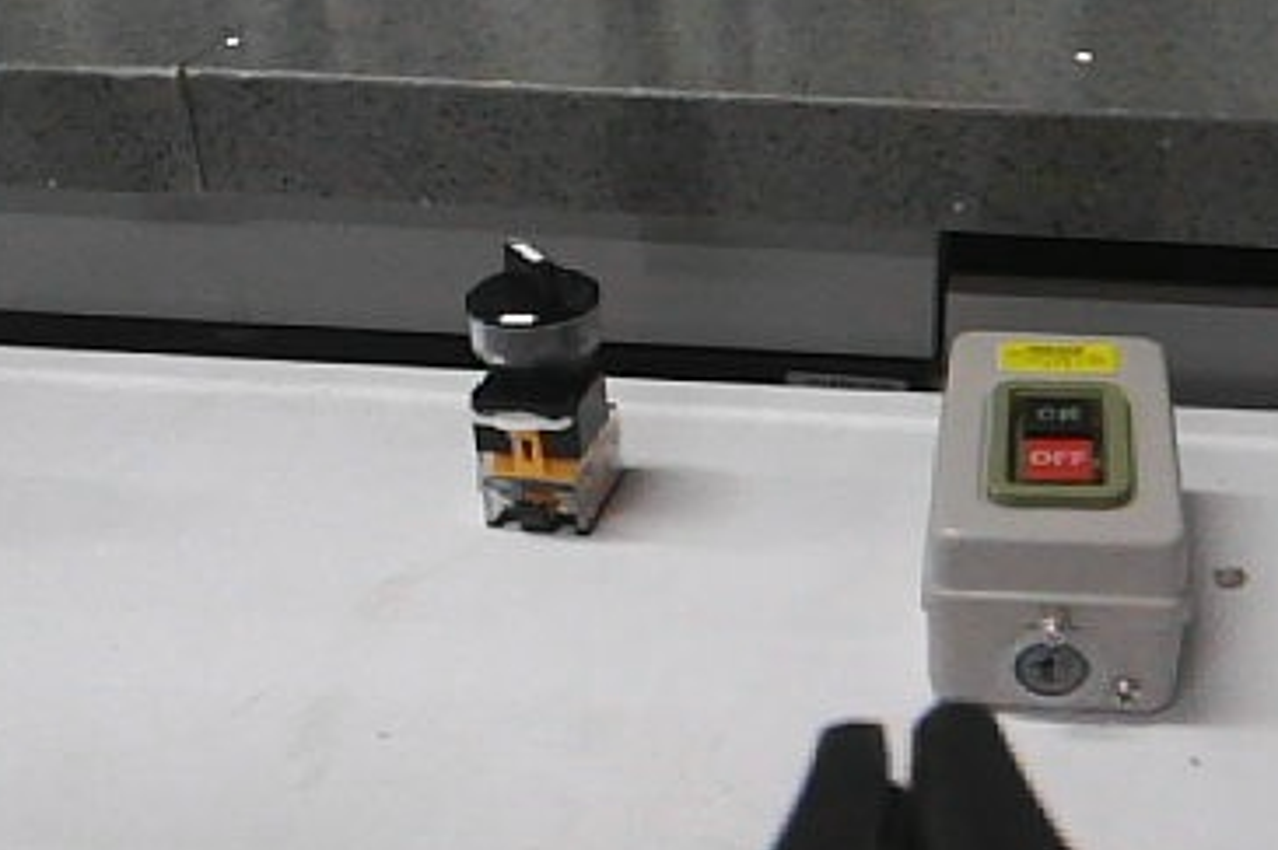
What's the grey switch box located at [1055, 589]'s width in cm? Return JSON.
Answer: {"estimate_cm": 5.6}
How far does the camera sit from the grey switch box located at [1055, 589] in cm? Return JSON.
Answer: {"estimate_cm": 38.1}
